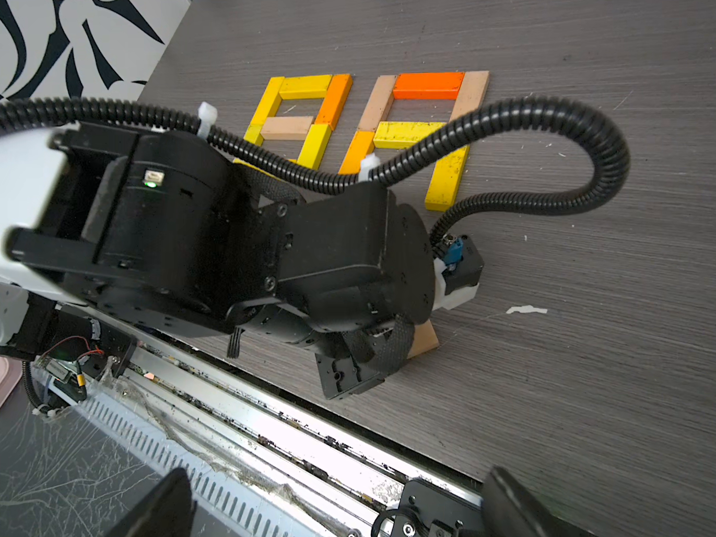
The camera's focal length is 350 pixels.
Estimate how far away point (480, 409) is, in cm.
32.0
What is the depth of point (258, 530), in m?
0.36
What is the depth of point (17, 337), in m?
0.41
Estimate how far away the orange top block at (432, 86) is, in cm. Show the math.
Physical size ~ 8.6 cm
Endpoints: (394, 86), (460, 86)
Apparent size = 460 - 394 = 66 px
Depth = focal length * physical size / apparent size = 350 * 8.6 / 66 = 45.6 cm
